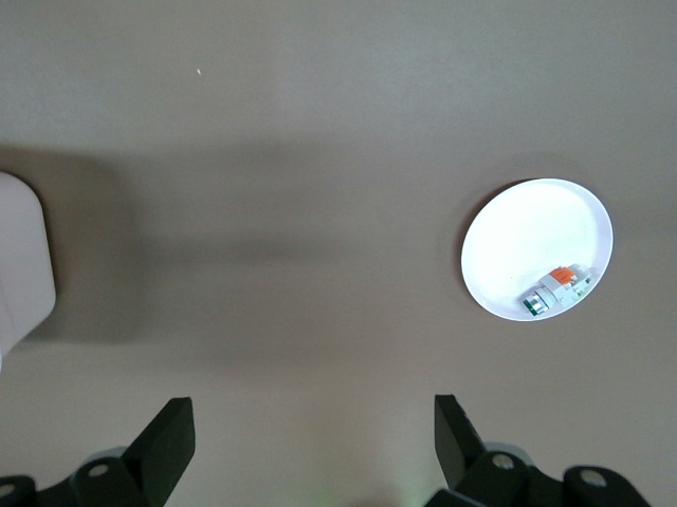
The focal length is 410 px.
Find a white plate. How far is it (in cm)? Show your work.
Position in the image: (542, 226)
Edge pixels: (481, 305), (593, 194)
Apparent size = √((593 - 481)² + (305 - 194)²) = 158 px
Real size ≈ 18.7 cm
Depth = focal length · real size / apparent size = 410 · 18.7 / 158 = 48.5 cm
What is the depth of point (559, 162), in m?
0.481
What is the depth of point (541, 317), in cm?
52.5
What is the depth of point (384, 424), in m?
0.607
